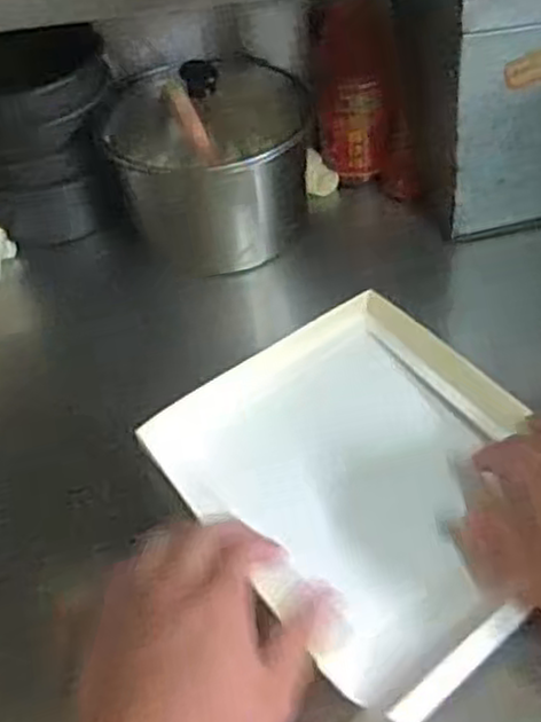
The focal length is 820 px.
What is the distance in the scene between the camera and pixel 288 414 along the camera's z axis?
2.103ft

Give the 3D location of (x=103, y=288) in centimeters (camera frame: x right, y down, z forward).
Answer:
(-15.1, -7.4, 79.1)

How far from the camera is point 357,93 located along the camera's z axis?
2.512 ft

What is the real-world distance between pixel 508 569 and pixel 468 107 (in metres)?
0.37

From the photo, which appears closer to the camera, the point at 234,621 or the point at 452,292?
the point at 234,621

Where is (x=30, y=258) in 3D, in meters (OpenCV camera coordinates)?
(-0.218, -0.102, 0.791)

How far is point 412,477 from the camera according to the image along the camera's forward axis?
59.5 cm

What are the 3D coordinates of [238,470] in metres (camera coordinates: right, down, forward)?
(-0.018, 0.073, 0.610)

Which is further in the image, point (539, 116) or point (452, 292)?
point (452, 292)

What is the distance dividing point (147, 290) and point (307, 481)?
0.939ft

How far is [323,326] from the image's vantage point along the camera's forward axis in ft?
2.25

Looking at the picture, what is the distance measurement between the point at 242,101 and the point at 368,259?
0.21m

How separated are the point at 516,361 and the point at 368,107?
0.961ft

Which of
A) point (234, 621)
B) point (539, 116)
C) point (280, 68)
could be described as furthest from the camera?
point (280, 68)

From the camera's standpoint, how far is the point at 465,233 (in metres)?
0.73

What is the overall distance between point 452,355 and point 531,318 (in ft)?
0.64

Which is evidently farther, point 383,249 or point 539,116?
point 383,249

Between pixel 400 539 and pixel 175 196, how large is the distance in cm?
35.9

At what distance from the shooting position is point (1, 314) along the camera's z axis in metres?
0.79

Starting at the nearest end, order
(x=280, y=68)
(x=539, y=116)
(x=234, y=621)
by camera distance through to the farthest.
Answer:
(x=234, y=621) → (x=539, y=116) → (x=280, y=68)

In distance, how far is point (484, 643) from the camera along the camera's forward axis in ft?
1.58

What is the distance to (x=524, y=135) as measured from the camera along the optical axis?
0.68m

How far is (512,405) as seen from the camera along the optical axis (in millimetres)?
593
